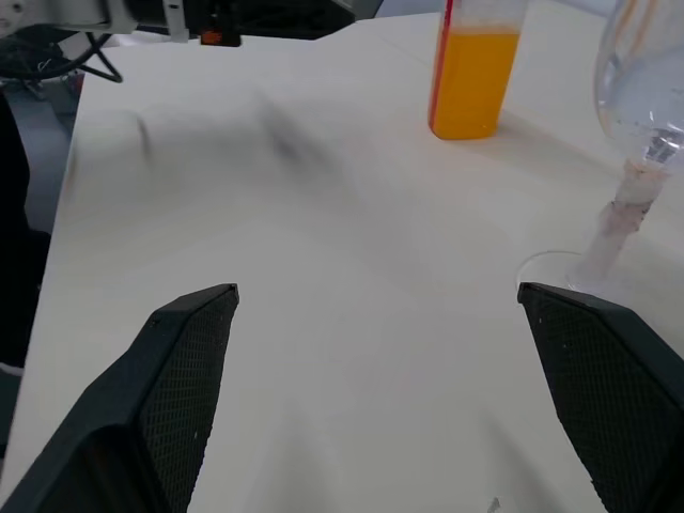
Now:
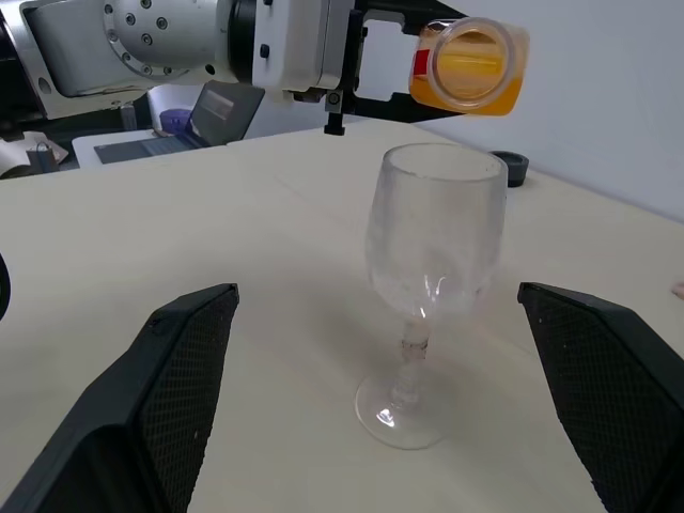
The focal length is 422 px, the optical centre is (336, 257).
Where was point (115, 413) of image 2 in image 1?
on the gripper
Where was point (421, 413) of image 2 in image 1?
hidden
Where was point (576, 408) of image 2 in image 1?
on the gripper
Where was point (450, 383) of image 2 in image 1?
[629, 288]
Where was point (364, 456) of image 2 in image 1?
[513, 353]
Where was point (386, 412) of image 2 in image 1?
hidden
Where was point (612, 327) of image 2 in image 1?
on the gripper
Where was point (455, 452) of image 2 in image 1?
hidden
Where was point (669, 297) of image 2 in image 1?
out of view
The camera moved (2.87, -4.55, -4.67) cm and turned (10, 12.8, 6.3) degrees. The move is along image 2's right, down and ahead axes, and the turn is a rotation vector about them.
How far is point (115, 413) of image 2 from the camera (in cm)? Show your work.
Same point in image 1: it moves with the camera, so can't triangulate
Estimated depth ≈ 5.7 cm
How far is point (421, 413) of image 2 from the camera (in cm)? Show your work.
Same point in image 1: hidden, so can't triangulate
Estimated depth ≈ 27.8 cm
